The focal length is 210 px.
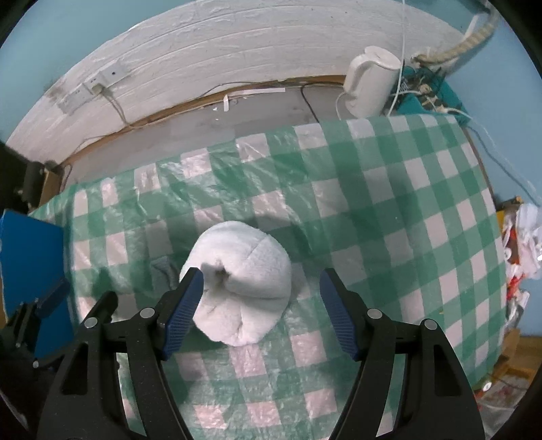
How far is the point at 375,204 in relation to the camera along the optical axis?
18.9 centimetres

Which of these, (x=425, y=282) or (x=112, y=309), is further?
(x=425, y=282)

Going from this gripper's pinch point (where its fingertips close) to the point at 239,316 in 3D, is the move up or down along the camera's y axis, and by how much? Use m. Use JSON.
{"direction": "down", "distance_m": 0.031}

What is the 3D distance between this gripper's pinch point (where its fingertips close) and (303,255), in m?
0.07

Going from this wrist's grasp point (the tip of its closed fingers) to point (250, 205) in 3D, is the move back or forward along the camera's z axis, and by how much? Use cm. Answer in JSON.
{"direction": "forward", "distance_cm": 6.6}

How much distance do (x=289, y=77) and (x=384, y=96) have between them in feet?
1.13

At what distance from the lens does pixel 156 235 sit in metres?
0.19

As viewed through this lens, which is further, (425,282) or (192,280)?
(425,282)

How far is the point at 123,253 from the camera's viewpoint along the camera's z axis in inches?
7.48

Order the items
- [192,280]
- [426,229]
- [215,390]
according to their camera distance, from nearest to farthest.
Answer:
[192,280] → [215,390] → [426,229]

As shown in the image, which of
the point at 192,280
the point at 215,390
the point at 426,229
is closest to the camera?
the point at 192,280

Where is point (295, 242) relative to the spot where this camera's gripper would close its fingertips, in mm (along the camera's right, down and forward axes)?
(30, -15, 61)

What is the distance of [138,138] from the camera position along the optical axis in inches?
26.99

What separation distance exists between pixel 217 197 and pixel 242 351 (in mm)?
151

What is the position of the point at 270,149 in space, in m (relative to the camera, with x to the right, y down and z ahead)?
(0.008, -0.067, 0.193)

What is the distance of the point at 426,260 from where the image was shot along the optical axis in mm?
171

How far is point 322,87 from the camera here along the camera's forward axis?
65.8 cm

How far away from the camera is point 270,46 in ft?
1.60

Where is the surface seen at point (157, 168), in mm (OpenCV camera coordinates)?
(-110, -54, 195)

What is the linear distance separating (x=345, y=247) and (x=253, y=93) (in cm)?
69.6

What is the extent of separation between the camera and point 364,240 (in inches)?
7.27

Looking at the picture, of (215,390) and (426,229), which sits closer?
(215,390)

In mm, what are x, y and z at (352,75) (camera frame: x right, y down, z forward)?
(253, -405, 445)

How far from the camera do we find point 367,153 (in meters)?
0.19

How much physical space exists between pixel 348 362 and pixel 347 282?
0.278 feet

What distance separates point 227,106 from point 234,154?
0.59m

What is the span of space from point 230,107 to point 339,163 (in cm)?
61.9
